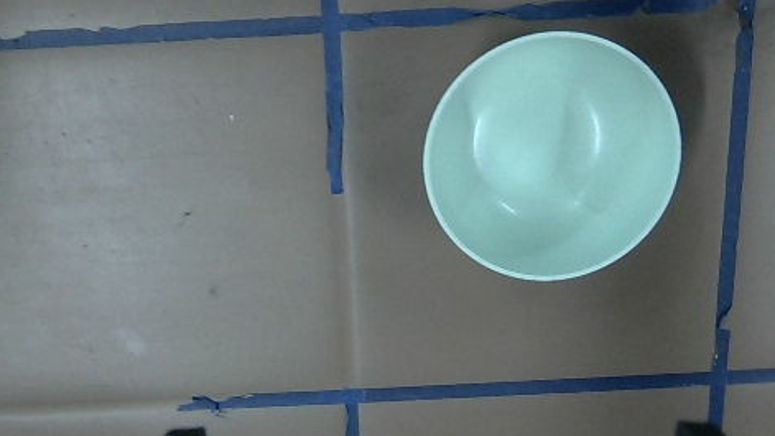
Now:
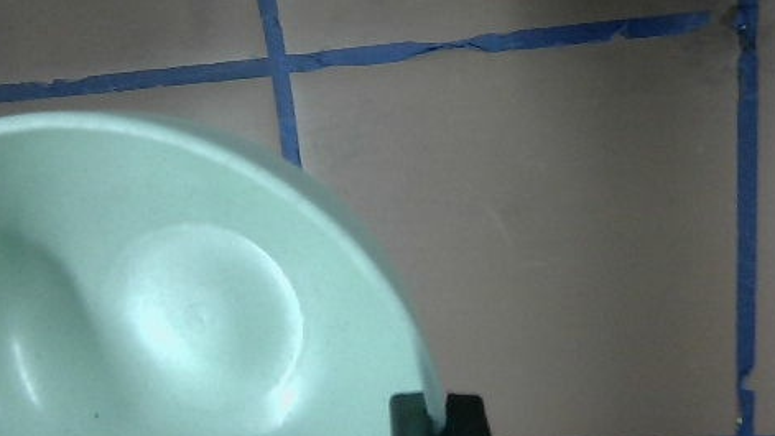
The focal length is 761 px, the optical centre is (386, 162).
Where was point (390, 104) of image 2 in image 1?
[434, 64]
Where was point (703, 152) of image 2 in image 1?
[703, 117]
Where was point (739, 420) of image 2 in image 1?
[716, 356]
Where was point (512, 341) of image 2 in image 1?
[527, 286]
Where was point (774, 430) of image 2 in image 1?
[744, 364]
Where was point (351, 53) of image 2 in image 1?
[401, 15]
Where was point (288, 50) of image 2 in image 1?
[342, 9]
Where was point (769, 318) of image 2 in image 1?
[747, 265]
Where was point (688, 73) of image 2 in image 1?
[696, 47]
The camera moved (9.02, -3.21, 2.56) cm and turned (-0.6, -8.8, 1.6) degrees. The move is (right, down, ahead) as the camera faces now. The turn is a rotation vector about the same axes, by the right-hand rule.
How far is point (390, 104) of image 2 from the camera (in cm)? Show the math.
Same point in image 1: (434, 64)
Lens distortion: small
Corrected for the turn = (434, 64) rotated by (0.6, 8.8, -1.6) degrees = (551, 51)
Disparity in x = 551 - 390 = 161 px
Pixels from centre = 551 - 386 = 165 px
Depth = (focal length × move right - pixels from centre × move ahead) / disparity = (761 × 9.02 - 165 × 2.56) / 161 = (6864.22 - 422.4) / 161 = 6441.82 / 161 = 40.0 cm
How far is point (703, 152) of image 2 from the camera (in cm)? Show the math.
Same point in image 1: (703, 117)
Lens distortion: small
Corrected for the turn = (703, 117) rotated by (0.6, 8.8, -1.6) degrees = (849, 94)
Disparity in x = 849 - 703 = 146 px
Pixels from centre = 849 - 386 = 463 px
Depth = (focal length × move right - pixels from centre × move ahead) / disparity = (761 × 9.02 - 463 × 2.56) / 146 = (6864.22 - 1185.28) / 146 = 5678.94 / 146 = 38.9 cm
